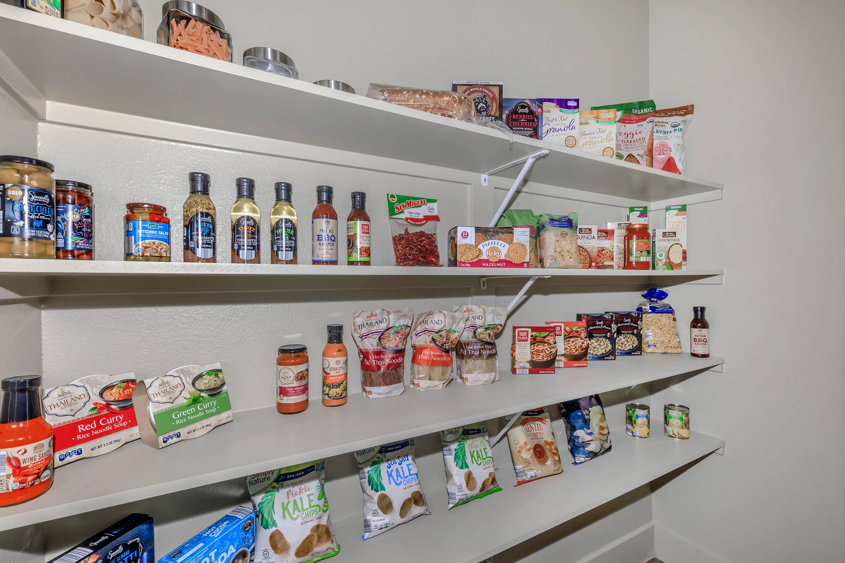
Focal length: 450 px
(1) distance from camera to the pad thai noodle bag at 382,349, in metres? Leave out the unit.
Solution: 1.155
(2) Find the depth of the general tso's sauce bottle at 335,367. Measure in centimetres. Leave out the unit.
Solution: 107.6
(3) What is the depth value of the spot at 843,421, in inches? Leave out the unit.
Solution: 54.1
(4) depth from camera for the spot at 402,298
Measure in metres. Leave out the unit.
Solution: 1.284
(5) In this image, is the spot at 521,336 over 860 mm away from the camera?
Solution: yes
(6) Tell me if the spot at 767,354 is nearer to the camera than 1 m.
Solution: no
